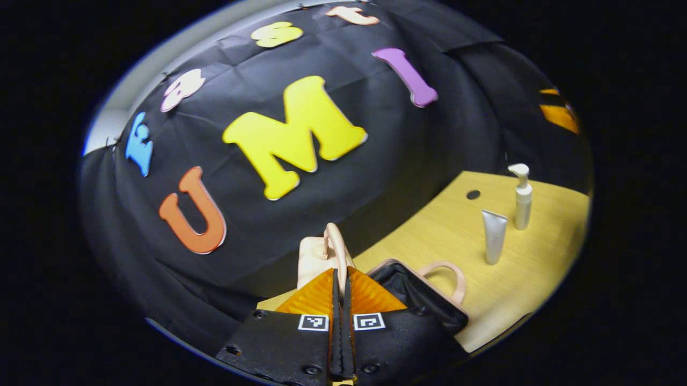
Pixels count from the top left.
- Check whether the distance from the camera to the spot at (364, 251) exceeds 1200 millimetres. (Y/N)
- N.
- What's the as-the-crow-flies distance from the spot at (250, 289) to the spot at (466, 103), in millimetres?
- Roughly 1219 millimetres.
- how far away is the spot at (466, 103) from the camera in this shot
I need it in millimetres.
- Roughly 464 millimetres.
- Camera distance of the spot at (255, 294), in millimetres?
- Roughly 503 millimetres.
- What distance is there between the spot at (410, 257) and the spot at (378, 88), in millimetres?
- Roughly 580 millimetres.
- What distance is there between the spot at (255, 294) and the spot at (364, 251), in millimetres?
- Roughly 485 millimetres.
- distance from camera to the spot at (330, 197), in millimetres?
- Roughly 475 millimetres.
